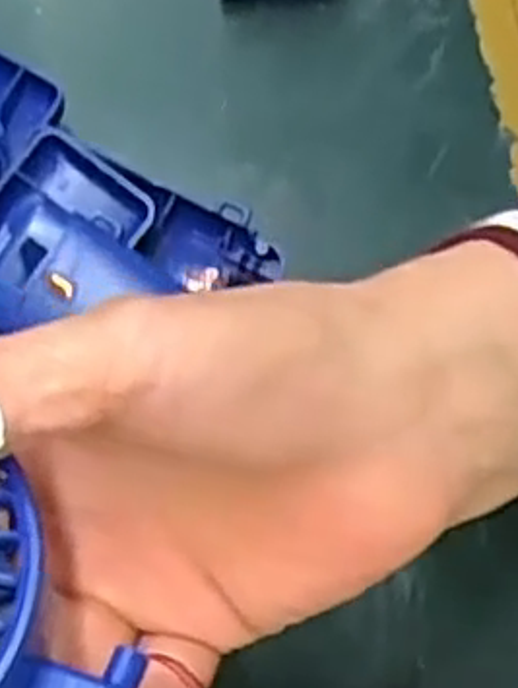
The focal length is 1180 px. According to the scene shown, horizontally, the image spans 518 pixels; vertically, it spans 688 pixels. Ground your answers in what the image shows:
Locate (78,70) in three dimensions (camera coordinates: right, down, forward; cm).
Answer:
(-6.4, -9.7, 42.7)

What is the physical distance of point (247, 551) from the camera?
0.756ft

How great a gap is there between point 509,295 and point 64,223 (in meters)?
0.155

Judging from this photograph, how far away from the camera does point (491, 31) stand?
1.384ft

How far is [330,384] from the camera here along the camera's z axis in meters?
0.217

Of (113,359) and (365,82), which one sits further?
(365,82)

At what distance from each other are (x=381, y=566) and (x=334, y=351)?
0.046m

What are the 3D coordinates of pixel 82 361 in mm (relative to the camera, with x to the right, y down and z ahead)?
(-30, 3, 203)

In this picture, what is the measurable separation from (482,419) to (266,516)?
0.152ft

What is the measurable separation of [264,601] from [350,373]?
5.3cm

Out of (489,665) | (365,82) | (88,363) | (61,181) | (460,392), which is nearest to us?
(88,363)

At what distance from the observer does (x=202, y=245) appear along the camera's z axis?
1.221ft

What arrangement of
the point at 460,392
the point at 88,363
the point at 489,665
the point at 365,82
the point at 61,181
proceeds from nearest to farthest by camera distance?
the point at 88,363, the point at 460,392, the point at 489,665, the point at 61,181, the point at 365,82

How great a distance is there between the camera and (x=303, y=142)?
1.302 feet

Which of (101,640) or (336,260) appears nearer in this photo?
(101,640)

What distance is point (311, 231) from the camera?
1.253 ft

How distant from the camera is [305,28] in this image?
0.424 m

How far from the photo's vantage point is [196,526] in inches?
9.51

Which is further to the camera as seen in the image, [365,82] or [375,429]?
[365,82]

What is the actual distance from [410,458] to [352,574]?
0.028 m

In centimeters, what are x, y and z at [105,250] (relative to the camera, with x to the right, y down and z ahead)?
(-4.5, -2.7, 35.1)

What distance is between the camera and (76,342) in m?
0.204
